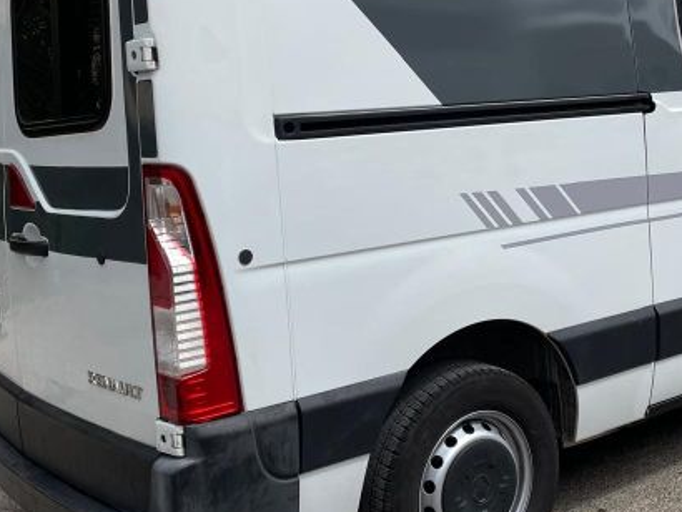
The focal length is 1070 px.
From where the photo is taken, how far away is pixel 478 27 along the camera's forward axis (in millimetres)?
3303

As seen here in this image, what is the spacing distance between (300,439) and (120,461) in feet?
1.65

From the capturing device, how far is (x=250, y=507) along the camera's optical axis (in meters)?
2.95

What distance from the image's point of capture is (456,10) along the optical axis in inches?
128

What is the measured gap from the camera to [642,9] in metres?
3.74

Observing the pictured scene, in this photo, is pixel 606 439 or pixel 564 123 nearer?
pixel 564 123

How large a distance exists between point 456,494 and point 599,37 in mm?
1600

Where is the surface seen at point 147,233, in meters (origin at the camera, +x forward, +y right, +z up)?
(2.89, -0.51, 0.06)

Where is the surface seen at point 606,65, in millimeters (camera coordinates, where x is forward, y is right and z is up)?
(3624, 917, 658)

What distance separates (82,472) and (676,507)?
7.10 feet

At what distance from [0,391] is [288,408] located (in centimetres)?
130

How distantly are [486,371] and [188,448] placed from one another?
0.99m

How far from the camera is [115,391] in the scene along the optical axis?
3119mm

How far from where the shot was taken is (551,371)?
12.0 ft

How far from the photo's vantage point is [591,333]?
3636 mm

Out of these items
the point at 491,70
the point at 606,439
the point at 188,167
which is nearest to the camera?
the point at 188,167

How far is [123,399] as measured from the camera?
3.08 m

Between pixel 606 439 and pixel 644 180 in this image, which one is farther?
pixel 606 439

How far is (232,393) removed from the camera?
9.51 ft

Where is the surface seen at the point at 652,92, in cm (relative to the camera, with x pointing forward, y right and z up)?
(376, 112, 59)

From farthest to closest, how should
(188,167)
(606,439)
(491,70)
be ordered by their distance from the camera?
(606,439) → (491,70) → (188,167)

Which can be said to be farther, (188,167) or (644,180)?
(644,180)

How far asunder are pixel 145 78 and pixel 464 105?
1.00 meters
